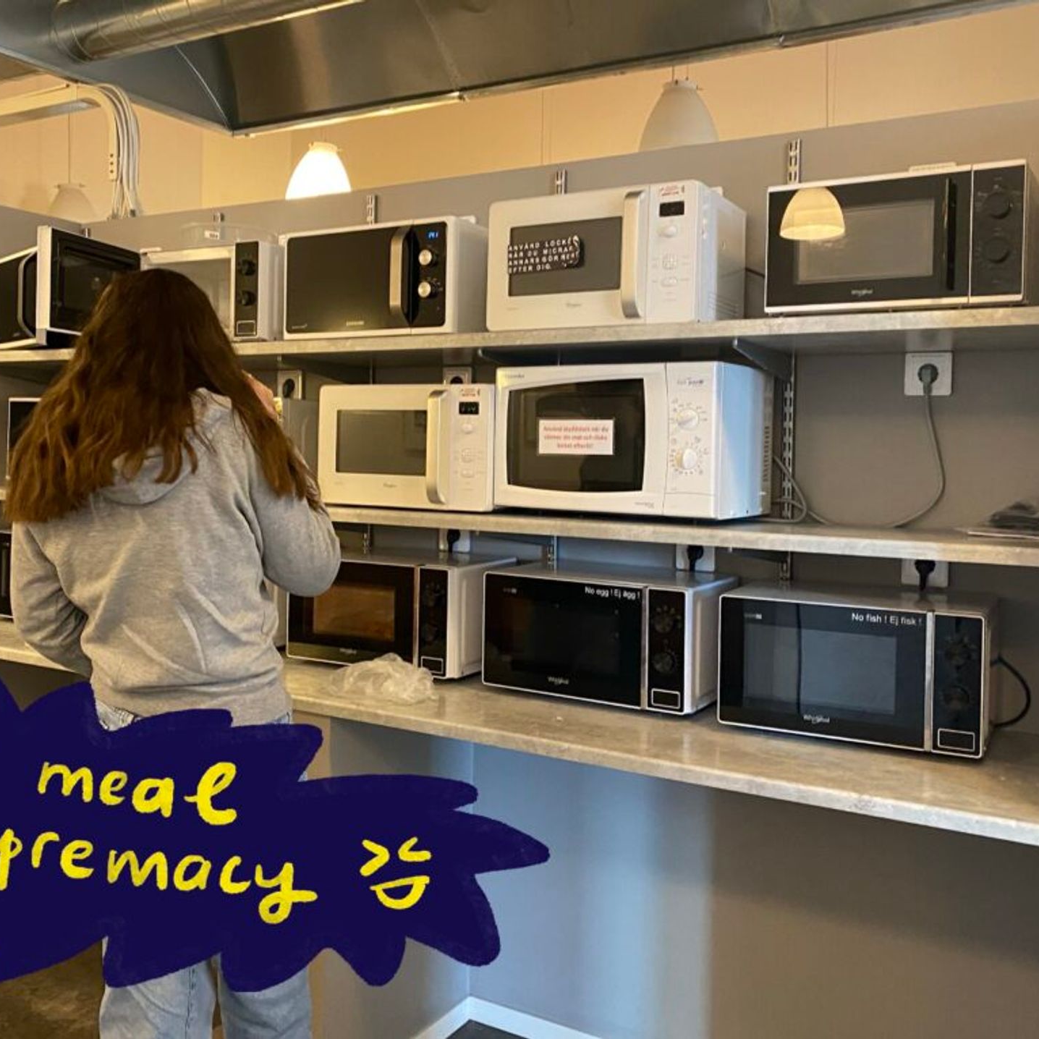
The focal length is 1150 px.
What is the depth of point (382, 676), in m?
2.289
